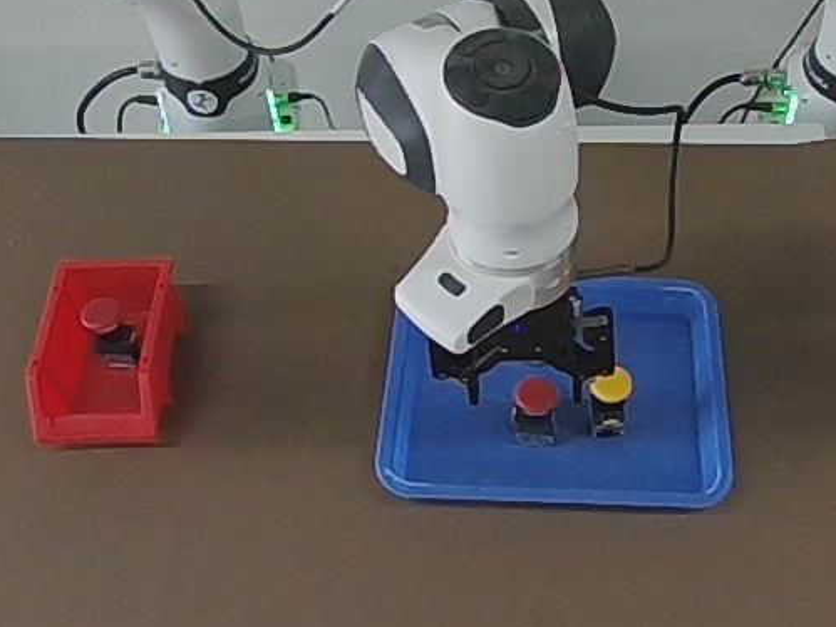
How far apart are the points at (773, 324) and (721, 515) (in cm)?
23.7
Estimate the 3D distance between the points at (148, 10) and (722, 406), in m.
0.78
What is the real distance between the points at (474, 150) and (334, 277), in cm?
55.6
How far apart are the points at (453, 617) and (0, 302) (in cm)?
59.7
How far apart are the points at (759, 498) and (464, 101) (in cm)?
54.6
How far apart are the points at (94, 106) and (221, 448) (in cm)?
77.2
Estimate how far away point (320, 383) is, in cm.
104.2
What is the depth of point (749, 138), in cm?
126.0
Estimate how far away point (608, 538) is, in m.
0.95
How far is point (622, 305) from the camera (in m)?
1.10
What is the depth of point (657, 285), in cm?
108.9
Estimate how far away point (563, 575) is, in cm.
92.4
